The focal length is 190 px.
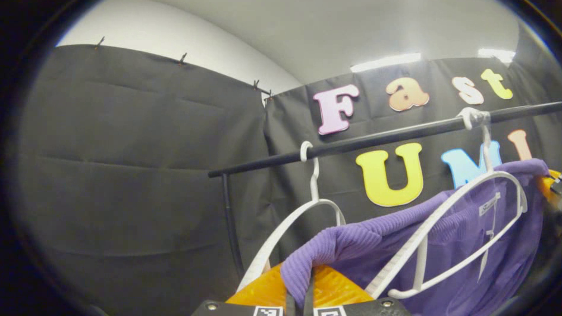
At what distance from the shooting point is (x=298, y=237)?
0.889 metres

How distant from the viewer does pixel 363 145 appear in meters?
0.230

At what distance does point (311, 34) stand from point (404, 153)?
2.025m

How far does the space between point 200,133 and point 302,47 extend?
2030mm

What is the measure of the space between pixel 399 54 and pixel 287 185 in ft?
8.293

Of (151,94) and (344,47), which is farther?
(344,47)

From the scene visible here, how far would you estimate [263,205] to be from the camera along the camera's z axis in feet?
3.295

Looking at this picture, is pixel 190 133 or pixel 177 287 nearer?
pixel 177 287

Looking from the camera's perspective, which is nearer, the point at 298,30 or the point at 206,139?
the point at 206,139

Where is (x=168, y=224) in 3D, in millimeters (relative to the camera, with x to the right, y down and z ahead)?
(-476, 307, 650)

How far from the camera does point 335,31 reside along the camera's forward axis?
1.726m

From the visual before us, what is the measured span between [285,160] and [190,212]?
65.8 centimetres

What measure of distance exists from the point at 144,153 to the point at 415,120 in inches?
51.24

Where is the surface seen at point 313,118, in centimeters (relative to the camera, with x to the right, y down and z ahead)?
(19.6, -27.2, 112.0)

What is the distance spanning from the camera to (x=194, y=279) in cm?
61.0

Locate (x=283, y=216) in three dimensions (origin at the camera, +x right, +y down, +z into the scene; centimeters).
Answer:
(1.0, 35.8, 97.4)

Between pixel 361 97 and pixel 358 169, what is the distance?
0.498 m

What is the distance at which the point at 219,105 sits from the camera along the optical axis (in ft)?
3.591

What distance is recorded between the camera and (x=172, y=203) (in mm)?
700

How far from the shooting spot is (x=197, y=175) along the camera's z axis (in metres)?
0.834

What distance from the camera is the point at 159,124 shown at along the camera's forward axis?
771 millimetres

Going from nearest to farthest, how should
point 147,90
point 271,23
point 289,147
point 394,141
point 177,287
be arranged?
1. point 394,141
2. point 177,287
3. point 147,90
4. point 289,147
5. point 271,23

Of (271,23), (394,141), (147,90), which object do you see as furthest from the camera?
(271,23)
